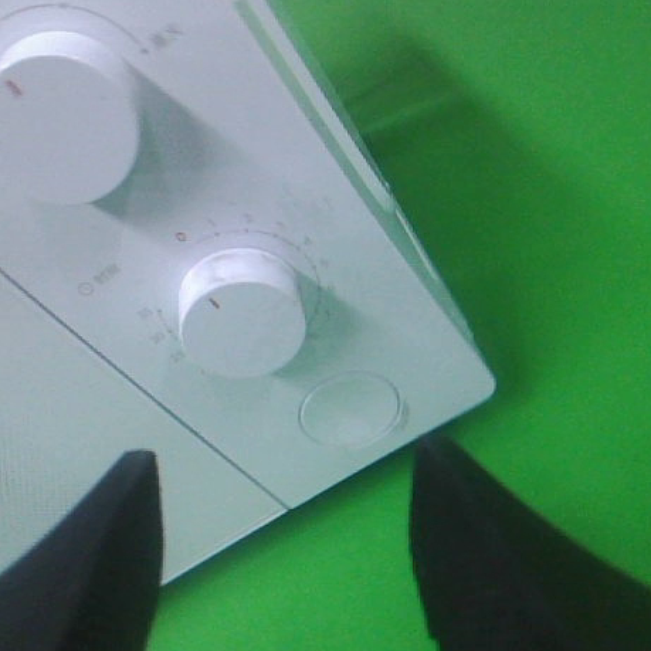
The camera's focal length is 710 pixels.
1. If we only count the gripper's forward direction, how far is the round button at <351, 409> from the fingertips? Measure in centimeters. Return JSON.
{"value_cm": 11.1}
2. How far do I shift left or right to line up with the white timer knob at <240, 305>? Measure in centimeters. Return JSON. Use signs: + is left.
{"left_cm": 0.7}
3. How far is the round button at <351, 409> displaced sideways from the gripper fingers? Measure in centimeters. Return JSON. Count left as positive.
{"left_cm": -2.9}
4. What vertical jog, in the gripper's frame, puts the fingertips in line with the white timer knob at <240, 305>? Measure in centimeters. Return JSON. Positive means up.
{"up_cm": 0.3}
